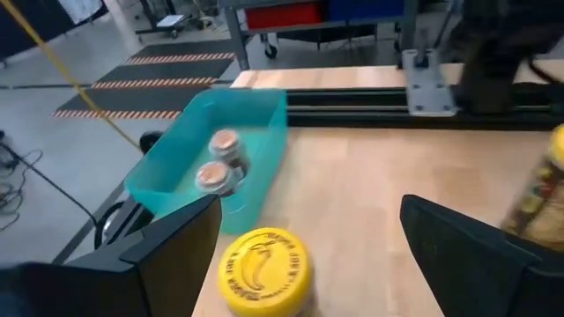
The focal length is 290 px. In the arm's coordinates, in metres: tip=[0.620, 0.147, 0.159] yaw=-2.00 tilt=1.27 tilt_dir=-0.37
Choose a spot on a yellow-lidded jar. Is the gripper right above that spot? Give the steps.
Yellow-lidded jar: at (263, 269)
Spot straight below the gripper: below the picture
Error right in the picture ≈ -0.028 m
Error up in the picture ≈ 0.003 m
Picture right, in the arm's axes = (cos(yaw), sin(yaw)) = (cos(-2.00), sin(-2.00)) = (-0.416, -0.909)
Picture up, in the arm's axes = (-sin(yaw), cos(yaw)) = (0.909, -0.416)
Move = error right × picture right + error up × picture up = -0.028 × (-0.416, -0.909) + 0.003 × (0.909, -0.416) = (0.014, 0.024) m
New position = tip + move = (0.620, 0.147) + (0.014, 0.024) = (0.634, 0.171) m
Distance to move = √(0.014² + 0.024²) = 0.028 m
Lined up (within 0.02 m)? 0.028 ≥ 0.02, so no
